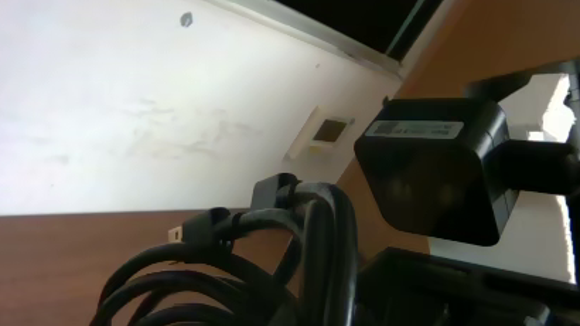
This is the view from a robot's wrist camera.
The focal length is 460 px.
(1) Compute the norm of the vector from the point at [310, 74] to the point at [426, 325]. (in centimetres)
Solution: 70.0 cm
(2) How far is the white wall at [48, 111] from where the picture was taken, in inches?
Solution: 22.9 in
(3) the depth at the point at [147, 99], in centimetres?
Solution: 65.2 cm
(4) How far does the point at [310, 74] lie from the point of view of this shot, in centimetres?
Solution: 81.7 cm
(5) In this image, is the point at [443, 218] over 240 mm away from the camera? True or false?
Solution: false
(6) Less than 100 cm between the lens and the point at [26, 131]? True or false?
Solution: true
